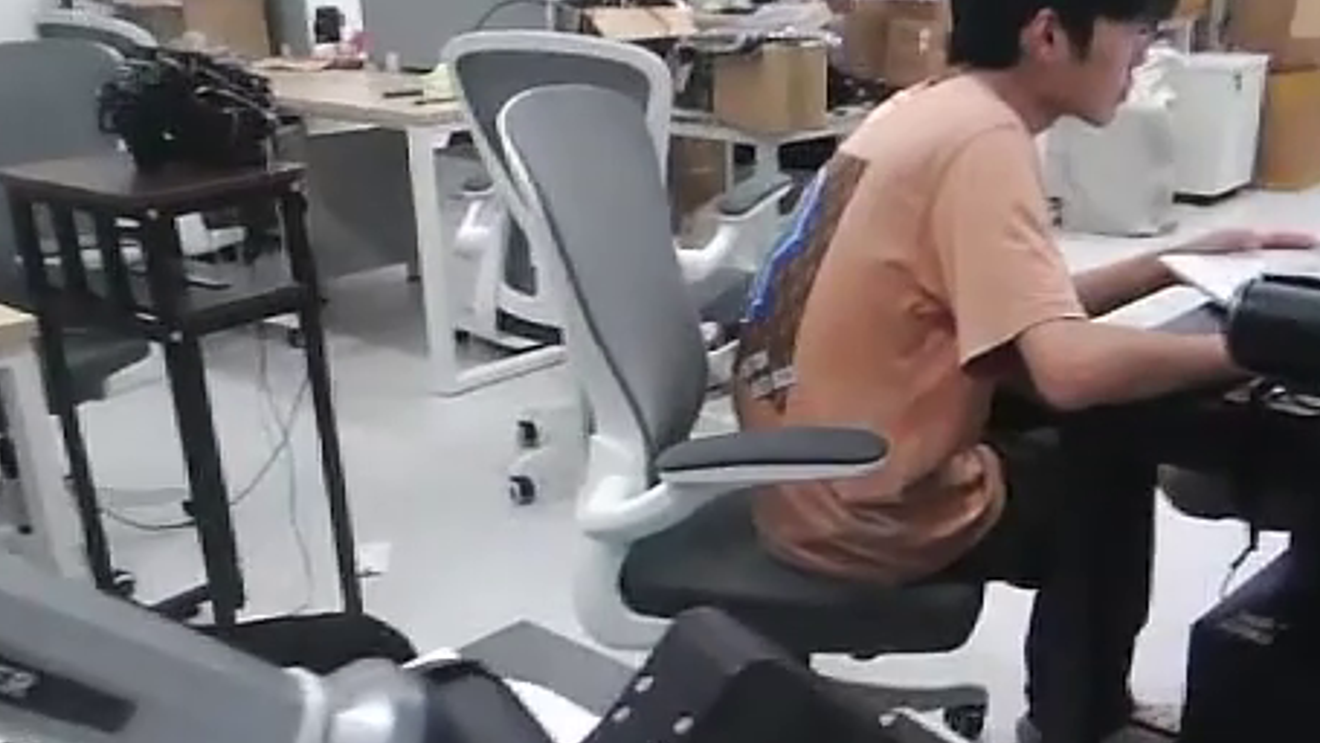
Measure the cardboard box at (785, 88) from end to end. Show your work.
Physical span: about 27.3 cm
Edge pixels: (715, 88), (825, 88)
Span in the image = 825 - 715 = 110 px
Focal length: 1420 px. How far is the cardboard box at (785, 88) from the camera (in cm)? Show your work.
Depth = focal length * physical span / span in the image = 1420 * 27.3 / 110 = 352.4 cm
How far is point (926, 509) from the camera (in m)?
1.678
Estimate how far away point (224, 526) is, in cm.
224.0
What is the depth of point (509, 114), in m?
1.630
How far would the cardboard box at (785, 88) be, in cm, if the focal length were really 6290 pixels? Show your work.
Depth = focal length * physical span / span in the image = 6290 * 27.3 / 110 = 1561.1 cm
